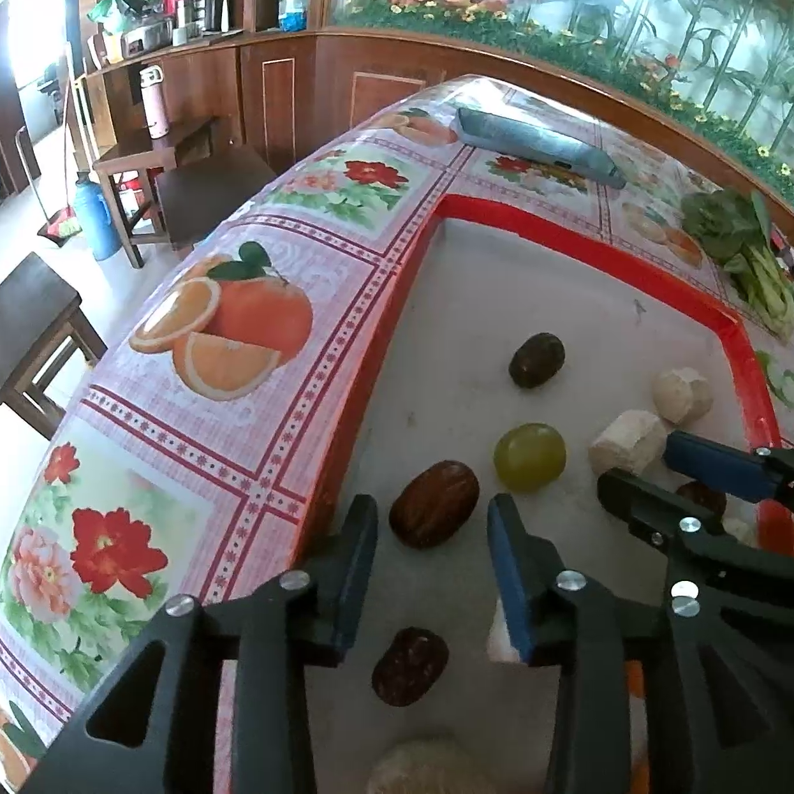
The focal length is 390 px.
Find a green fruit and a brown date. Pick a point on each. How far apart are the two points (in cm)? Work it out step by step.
Green fruit: pixel (530, 455), depth ~ 12.8 cm
Brown date: pixel (437, 501), depth ~ 11.6 cm
Difference in the image plane ~ 3.4 cm
Depth difference = 12.8 - 11.6 = 1.2 cm
Total distance = sqrt(difference in the image plane**2 + depth difference**2) = sqrt(3.4**2 + 1.2**2) = 3.6 cm
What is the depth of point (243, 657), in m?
0.053
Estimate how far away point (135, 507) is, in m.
0.105
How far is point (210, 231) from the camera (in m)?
0.581
